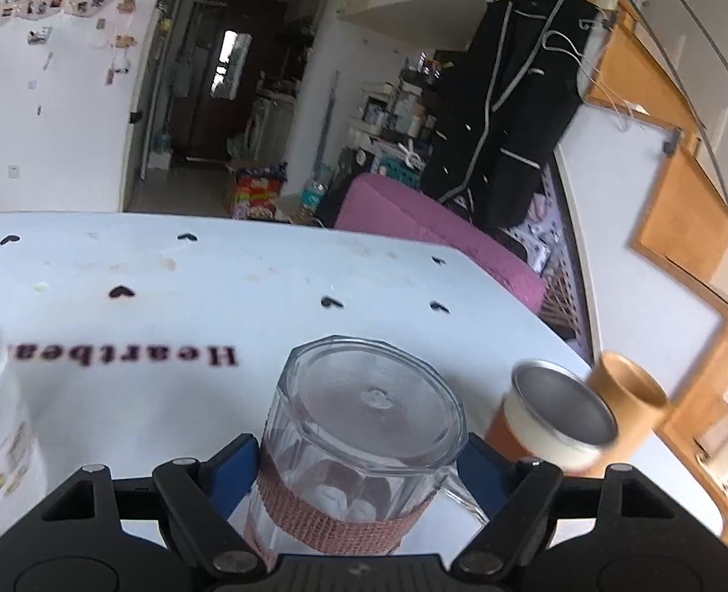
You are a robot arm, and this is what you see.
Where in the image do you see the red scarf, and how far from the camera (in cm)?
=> can't see any red scarf
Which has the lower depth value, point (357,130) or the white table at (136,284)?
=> the white table at (136,284)
